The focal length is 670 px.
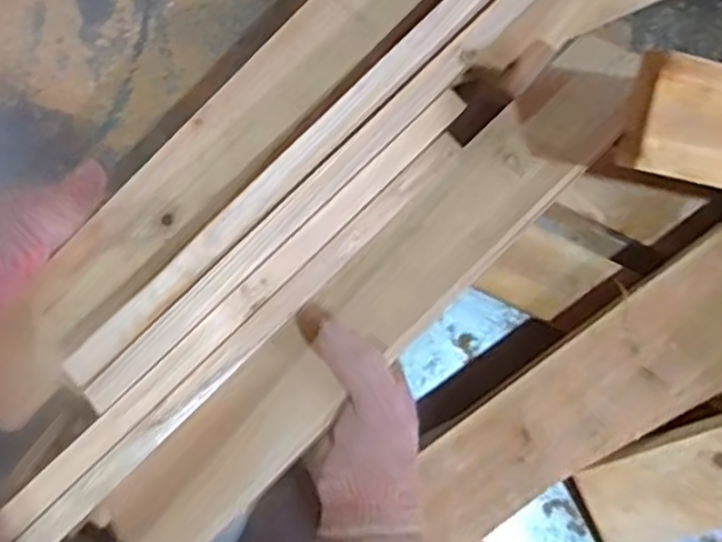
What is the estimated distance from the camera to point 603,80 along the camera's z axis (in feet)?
1.732

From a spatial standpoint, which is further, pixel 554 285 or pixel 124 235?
pixel 554 285

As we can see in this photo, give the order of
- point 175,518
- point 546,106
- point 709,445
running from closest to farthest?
point 175,518, point 546,106, point 709,445

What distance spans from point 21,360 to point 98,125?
0.233 m

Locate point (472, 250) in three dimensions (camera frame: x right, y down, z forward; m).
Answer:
(0.072, -0.017, 0.490)

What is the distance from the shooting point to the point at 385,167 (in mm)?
480

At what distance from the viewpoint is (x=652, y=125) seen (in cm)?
41.6

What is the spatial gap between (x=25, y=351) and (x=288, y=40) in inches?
11.66

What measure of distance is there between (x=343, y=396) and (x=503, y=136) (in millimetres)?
225

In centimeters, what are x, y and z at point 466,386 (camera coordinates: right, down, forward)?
(7.8, 8.8, 59.3)

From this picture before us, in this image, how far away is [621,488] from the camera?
0.594 m

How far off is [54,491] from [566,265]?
0.438 meters

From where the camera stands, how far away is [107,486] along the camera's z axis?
0.420 meters

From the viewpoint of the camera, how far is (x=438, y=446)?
0.547 meters

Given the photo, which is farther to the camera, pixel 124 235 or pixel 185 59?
pixel 185 59

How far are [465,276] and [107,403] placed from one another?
0.817ft

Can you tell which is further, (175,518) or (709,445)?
(709,445)

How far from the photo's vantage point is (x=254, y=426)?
0.468 meters

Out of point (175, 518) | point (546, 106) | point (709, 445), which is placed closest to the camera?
point (175, 518)

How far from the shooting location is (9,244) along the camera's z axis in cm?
42.7

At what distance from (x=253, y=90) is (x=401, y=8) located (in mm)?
126

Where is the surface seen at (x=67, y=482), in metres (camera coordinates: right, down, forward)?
(-0.182, 0.130, 0.413)

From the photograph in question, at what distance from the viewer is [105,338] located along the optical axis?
409 millimetres
